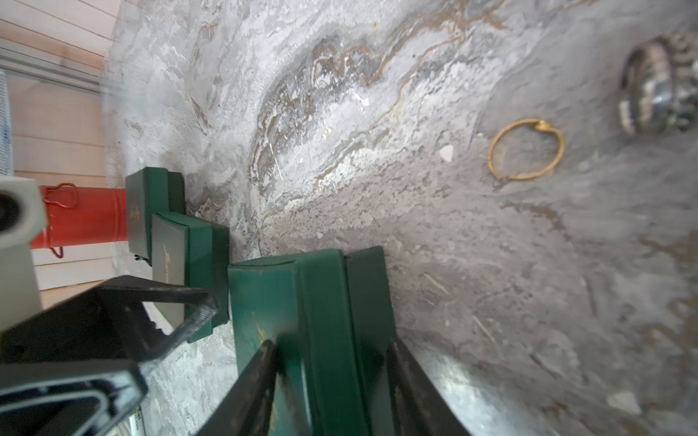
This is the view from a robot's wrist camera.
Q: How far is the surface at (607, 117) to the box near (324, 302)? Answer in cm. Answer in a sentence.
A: A string stretched from the surface at (607, 117) to the box near (324, 302) would measure 10.2 cm.
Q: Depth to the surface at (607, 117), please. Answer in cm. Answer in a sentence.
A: The surface at (607, 117) lies at roughly 7.1 cm from the camera.
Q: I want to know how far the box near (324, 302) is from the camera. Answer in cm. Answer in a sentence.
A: Along the camera's viewing axis, the box near (324, 302) is 8.9 cm out.
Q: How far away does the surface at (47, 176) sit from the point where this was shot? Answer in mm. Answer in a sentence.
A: The depth of the surface at (47, 176) is 542 mm.
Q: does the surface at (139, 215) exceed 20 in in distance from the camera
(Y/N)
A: N.
